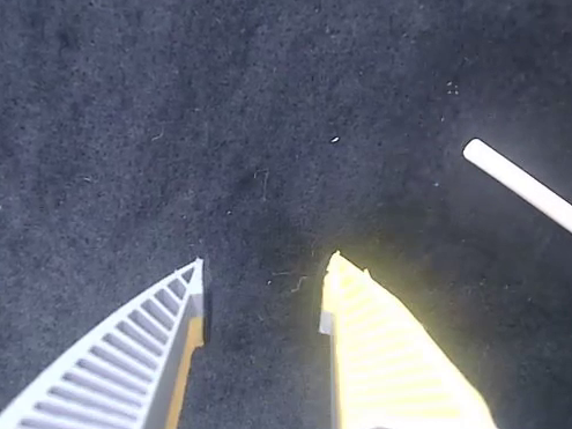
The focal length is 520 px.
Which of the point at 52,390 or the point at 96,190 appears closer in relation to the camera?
the point at 52,390

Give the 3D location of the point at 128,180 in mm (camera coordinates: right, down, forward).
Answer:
(-44, -9, 147)

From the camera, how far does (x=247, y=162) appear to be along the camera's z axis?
0.483ft

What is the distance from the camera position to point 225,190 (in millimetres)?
148

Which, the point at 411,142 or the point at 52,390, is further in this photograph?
the point at 411,142

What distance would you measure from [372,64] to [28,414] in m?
0.116

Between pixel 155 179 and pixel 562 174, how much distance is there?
11.4 cm

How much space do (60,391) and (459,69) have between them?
0.409ft

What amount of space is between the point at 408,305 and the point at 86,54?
11.5 cm

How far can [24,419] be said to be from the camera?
81mm

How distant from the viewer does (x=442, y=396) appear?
89 mm

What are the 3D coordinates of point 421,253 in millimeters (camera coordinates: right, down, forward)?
(38, 11, 153)

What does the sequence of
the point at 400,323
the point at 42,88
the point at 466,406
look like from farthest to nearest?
1. the point at 42,88
2. the point at 400,323
3. the point at 466,406

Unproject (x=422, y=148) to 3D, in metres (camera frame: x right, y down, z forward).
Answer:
(0.038, -0.018, 0.149)

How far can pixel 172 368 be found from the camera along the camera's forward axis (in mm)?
102

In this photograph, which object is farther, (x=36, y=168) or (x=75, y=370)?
(x=36, y=168)

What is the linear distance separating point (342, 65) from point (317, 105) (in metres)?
0.013

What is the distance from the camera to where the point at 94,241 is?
0.148 m

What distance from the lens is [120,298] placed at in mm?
151

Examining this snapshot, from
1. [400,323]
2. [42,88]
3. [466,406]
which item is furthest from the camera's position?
[42,88]

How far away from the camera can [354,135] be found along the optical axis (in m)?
0.148

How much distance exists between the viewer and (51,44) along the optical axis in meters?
0.141

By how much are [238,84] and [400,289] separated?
7.4 cm
